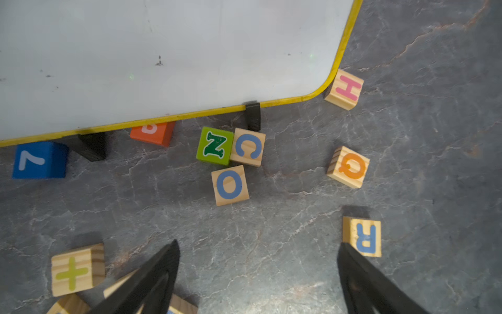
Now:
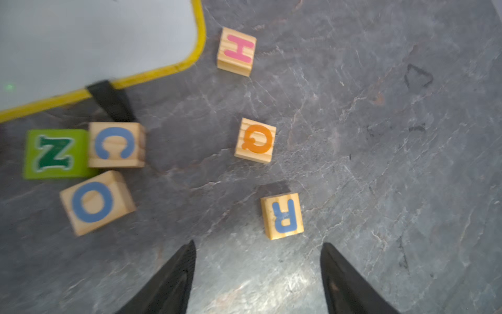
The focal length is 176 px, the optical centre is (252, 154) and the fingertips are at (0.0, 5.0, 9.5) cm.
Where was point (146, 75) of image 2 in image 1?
[280, 101]
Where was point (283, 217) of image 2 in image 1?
[364, 238]
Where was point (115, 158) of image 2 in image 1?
[247, 157]
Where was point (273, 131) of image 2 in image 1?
[367, 162]
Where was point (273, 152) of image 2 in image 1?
[363, 180]
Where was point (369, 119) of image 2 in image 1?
[460, 170]
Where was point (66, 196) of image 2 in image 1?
[214, 175]
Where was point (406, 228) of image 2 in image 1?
[486, 290]
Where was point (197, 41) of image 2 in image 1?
[324, 83]
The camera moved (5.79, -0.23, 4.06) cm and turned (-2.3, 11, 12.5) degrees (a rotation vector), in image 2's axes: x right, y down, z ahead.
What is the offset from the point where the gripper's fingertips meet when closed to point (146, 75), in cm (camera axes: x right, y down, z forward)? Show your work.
Match in image 1: (280, 101)
Lens distortion: small
Corrected for the turn = (280, 101) rotated by (2.3, -11, -12.5) degrees = (233, 92)
Disparity in x = 233 − 146 = 87 px
Pixels from centre = 233 − 252 = -19 px
Depth = (focal length × move right − pixels from centre × move ahead) / disparity = (176 × 5.79 − (-19) × 4.06) / 87 = (1019.04 − (-77.14)) / 87 = 1096.18 / 87 = 12.6 cm
Right of the camera ≈ -7.7 cm
Down from the camera ≈ -5.3 cm
From the fingertips = (right, down, depth) − fingertips = (-7.7, -5.3, 12.6) − (0.0, 5.0, 9.5) = (-7.7, -10.3, 3.1) cm
Would the fingertips close on that exact spot? no
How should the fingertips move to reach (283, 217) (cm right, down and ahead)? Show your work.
Match in image 1: (364, 238)
Lens distortion: small
Corrected for the turn = (364, 238) rotated by (2.3, -11, -12.5) degrees = (333, 202)
Disparity in x = 333 − 283 = 50 px
Pixels from centre = 333 − 252 = 81 px
Depth = (focal length × move right − pixels from centre × move ahead) / disparity = (176 × 5.79 − 81 × 4.06) / 50 = (1019.04 − 328.86) / 50 = 690.18 / 50 = 13.8 cm
Right of the camera ≈ 2.4 cm
Down from the camera ≈ 4.6 cm
From the fingertips = (right, down, depth) − fingertips = (2.4, 4.6, 13.8) − (0.0, 5.0, 9.5) = (2.4, -0.4, 4.3) cm
Would the fingertips close on that exact spot? no
